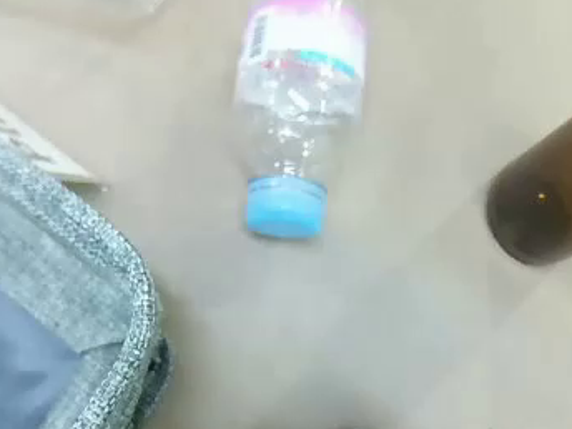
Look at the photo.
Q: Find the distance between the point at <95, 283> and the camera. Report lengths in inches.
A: 9.5 in.
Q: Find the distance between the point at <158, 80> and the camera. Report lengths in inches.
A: 11.2 in.
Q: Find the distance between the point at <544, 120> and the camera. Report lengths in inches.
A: 12.1 in.
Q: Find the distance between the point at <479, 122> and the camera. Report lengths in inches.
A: 11.8 in.
